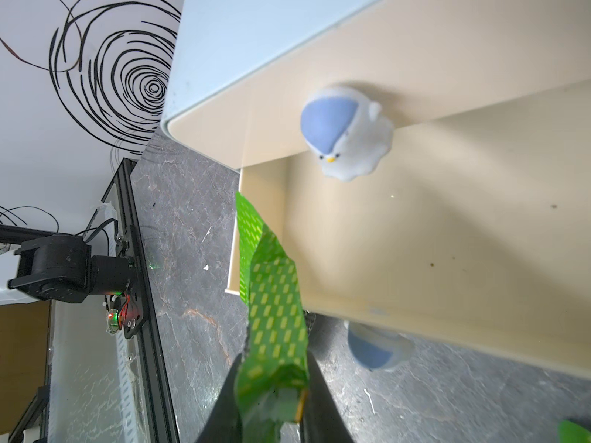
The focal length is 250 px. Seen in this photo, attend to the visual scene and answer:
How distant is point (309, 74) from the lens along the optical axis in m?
0.08

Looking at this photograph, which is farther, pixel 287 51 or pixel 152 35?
pixel 152 35

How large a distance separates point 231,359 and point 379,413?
0.519ft

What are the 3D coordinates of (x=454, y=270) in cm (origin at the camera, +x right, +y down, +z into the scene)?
(7.6, 2.2, 12.8)

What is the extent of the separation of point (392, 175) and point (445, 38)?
90mm

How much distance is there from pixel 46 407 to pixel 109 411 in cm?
38.2

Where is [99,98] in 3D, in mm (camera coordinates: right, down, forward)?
(-419, -245, 489)

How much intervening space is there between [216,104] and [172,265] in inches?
13.57

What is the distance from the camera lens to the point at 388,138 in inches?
3.43

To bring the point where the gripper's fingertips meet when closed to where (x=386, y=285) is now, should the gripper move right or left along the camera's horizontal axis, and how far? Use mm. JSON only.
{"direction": "right", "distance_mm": 59}

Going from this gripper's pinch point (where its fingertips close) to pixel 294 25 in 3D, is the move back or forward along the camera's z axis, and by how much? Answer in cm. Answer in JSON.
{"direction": "back", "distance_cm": 2.7}

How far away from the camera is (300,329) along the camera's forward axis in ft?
0.24

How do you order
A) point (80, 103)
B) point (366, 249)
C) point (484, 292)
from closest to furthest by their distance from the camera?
point (484, 292) → point (366, 249) → point (80, 103)

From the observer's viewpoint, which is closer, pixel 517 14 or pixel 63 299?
pixel 517 14

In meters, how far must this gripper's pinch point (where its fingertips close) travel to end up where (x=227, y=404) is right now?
0.03

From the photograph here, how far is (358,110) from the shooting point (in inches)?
3.01

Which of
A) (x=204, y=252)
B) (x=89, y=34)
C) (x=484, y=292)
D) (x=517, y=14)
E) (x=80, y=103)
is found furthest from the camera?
(x=80, y=103)

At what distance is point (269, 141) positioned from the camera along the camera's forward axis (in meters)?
0.12

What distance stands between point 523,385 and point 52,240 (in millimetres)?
527

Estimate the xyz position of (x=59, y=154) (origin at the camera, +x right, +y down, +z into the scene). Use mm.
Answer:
(-539, -142, 515)

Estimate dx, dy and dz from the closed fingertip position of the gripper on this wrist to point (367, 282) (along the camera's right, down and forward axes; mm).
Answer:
(50, -17, 54)

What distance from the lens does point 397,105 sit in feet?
0.30

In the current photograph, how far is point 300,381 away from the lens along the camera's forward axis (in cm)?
6.7

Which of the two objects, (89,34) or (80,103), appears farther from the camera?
(80,103)

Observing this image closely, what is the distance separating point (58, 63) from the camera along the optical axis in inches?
16.69

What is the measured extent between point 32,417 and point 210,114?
94.2 cm

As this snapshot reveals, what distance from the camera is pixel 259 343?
7.0 cm
